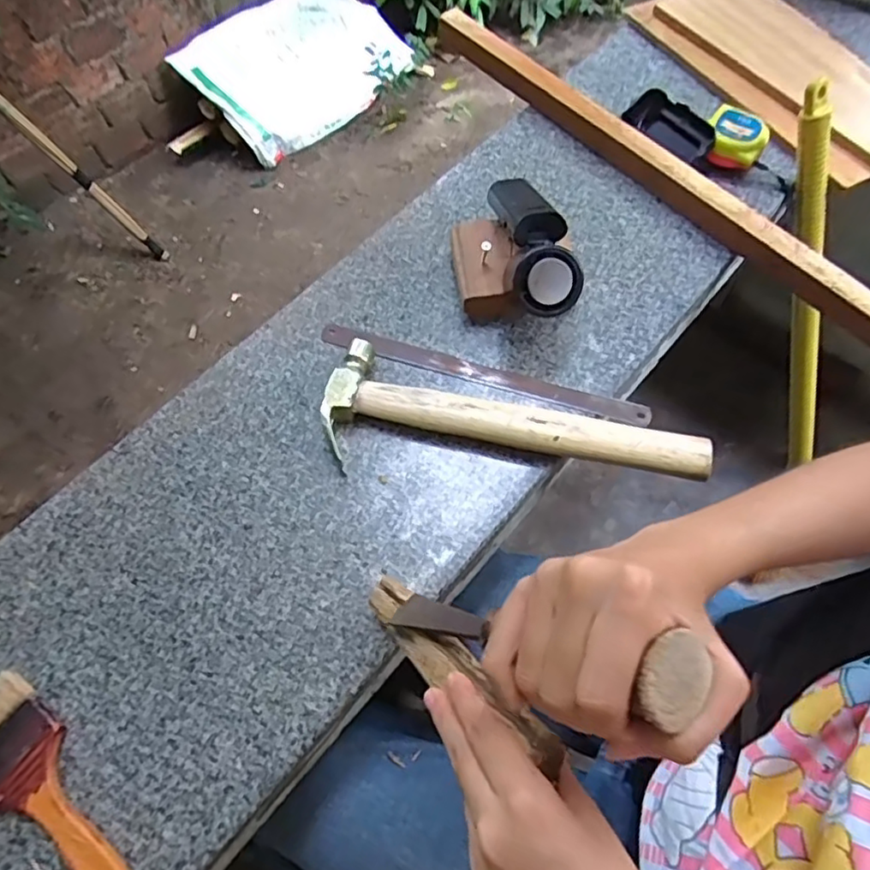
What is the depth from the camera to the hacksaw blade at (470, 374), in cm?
55.3
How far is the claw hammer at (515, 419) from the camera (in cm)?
50.4
